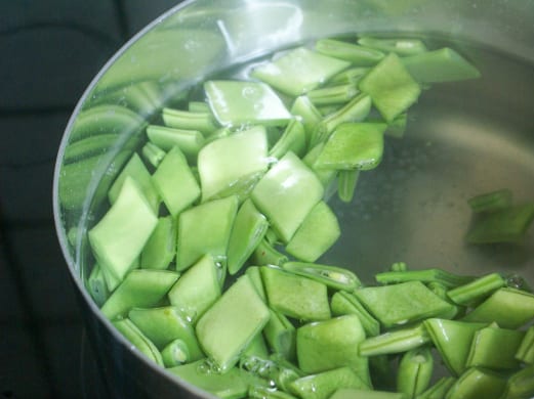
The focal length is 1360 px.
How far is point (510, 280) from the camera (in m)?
0.399
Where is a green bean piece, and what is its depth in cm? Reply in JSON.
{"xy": [123, 230], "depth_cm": 40.2}
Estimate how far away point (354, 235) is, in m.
0.415
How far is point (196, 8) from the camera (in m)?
0.439
